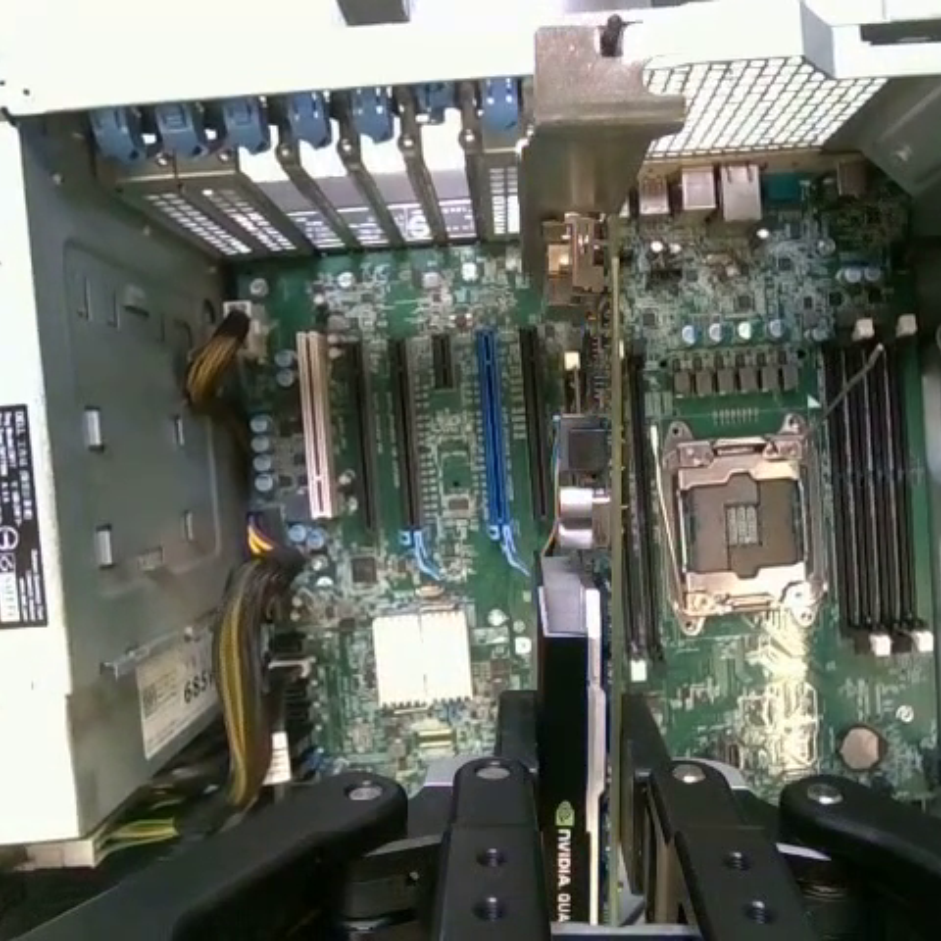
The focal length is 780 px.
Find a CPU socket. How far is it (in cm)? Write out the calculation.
Position in the image: (742, 514)
Opposite edges: (736, 439), (748, 609)
Apparent span = sqrt((748 - 736)^2 + (609 - 439)^2) = 170 px
Physical span ≈ 8.1 cm
Distance from the camera = focal length * physical span / apparent span = 780 * 8.1 / 170 = 37.2 cm
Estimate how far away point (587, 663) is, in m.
0.14
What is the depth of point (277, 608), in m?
0.35
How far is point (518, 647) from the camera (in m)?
0.37
